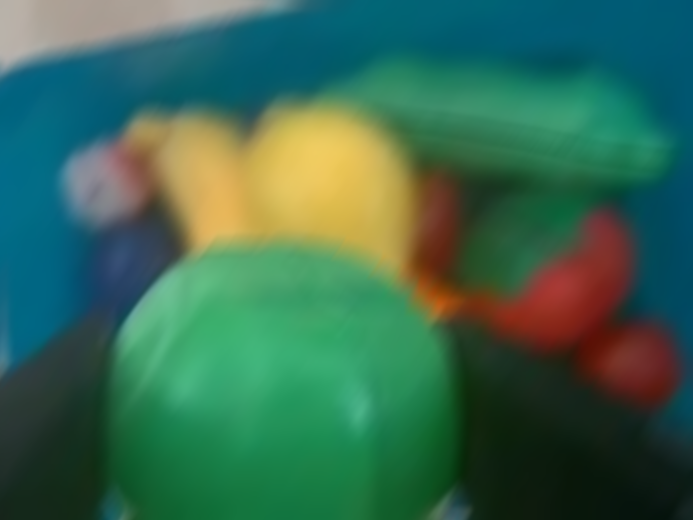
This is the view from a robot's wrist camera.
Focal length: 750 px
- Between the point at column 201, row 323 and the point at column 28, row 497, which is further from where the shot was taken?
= point at column 201, row 323
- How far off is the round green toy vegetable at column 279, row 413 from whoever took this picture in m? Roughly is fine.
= 0.09
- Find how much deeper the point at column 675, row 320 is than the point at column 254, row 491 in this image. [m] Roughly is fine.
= 0.14
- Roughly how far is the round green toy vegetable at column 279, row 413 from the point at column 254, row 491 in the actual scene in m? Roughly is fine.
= 0.01
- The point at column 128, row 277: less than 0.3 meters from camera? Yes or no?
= yes
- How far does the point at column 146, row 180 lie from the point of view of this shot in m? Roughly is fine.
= 0.22
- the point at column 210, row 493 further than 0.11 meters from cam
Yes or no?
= no
